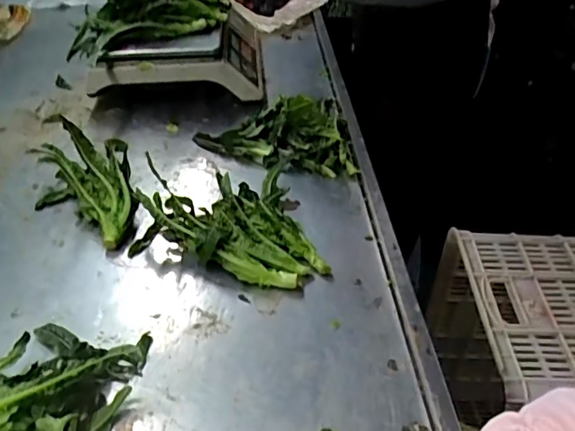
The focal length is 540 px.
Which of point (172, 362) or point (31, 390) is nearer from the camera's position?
point (31, 390)

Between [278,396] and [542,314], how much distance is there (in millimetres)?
586

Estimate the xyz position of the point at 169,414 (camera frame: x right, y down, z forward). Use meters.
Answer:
(-0.115, 0.194, 0.525)

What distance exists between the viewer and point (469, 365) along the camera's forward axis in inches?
54.27

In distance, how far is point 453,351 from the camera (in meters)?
1.319

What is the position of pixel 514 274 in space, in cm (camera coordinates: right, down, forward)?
(41.3, 10.6, 97.5)

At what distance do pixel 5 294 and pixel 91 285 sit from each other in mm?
101

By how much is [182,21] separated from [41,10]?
2.141 ft

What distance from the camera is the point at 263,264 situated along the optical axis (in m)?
0.655

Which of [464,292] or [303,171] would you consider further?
[464,292]

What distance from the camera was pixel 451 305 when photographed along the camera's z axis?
1212 mm

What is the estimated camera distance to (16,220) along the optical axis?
75.6 cm

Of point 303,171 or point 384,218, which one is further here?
point 303,171

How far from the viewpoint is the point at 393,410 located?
0.525 m

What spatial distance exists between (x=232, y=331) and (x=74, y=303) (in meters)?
0.192

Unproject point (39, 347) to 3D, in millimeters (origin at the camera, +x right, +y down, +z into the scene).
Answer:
(-268, 143, 582)

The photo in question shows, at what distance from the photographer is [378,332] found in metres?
0.597

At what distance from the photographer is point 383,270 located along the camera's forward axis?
66.7 centimetres

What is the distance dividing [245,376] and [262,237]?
0.192 meters

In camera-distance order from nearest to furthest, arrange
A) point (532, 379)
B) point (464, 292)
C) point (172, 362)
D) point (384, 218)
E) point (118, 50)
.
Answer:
1. point (172, 362)
2. point (384, 218)
3. point (532, 379)
4. point (118, 50)
5. point (464, 292)

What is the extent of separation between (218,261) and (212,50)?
1.434ft

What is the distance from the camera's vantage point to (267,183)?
2.554ft

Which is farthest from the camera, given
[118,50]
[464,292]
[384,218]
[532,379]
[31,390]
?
[464,292]
